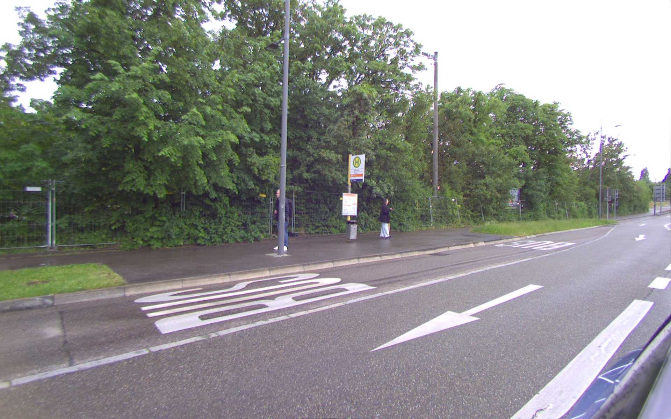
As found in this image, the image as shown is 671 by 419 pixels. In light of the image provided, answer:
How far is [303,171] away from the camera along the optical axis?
14878 mm

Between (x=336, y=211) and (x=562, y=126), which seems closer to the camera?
(x=336, y=211)

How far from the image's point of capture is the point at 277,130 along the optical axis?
15.8 metres

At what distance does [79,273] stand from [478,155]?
25.9 meters

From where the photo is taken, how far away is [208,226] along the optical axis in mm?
12455

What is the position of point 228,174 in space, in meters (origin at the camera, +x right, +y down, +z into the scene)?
(-3.70, -1.07, 12.52)

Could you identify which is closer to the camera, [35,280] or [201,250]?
[35,280]

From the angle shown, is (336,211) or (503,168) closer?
(336,211)

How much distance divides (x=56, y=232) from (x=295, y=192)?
9.10m

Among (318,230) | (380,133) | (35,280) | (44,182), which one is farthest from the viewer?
(380,133)

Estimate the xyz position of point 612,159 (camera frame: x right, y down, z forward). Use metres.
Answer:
(43.00, -6.72, 52.92)

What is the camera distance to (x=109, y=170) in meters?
10.6

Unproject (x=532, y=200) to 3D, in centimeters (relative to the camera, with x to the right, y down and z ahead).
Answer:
(1918, -43, 3311)

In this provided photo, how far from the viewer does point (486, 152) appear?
1070 inches

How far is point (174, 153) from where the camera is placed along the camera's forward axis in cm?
943

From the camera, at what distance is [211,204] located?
12589 millimetres

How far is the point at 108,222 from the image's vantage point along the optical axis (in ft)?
34.9

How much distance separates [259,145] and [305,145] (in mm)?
2196

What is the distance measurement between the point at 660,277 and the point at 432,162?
63.3 ft

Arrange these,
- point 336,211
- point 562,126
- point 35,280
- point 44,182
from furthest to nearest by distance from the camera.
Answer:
point 562,126 → point 336,211 → point 44,182 → point 35,280

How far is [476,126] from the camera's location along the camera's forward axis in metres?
29.5

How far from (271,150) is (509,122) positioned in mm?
27906

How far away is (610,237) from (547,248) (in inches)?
296
